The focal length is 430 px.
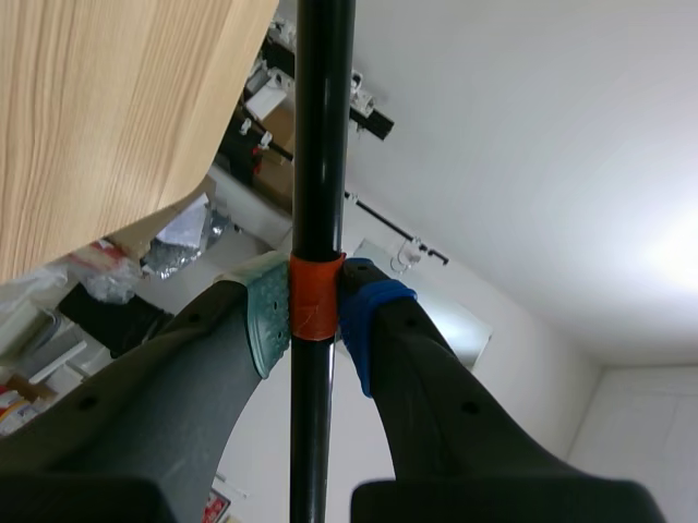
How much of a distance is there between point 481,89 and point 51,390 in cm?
222.3

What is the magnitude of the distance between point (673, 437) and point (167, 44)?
7.785 feet

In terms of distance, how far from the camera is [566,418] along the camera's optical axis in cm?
238.1

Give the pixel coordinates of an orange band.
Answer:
[314,300]

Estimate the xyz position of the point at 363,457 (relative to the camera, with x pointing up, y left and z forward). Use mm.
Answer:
(-1032, -41, 2211)

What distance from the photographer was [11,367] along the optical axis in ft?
5.649

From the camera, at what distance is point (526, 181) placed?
5.420ft

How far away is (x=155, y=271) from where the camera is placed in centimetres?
187.4

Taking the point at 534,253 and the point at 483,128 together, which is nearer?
the point at 483,128

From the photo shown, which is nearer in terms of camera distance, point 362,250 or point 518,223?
point 518,223

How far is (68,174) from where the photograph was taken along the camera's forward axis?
27.9cm

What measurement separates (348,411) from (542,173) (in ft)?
4.940

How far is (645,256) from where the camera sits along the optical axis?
1.602 meters

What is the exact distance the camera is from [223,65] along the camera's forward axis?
0.364 meters

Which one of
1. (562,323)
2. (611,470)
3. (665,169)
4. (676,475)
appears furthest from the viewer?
(562,323)

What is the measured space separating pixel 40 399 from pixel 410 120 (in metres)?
2.014

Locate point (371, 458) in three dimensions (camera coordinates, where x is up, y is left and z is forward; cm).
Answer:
(-103.8, -8.1, 221.1)

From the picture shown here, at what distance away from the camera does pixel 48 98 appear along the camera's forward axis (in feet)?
0.754
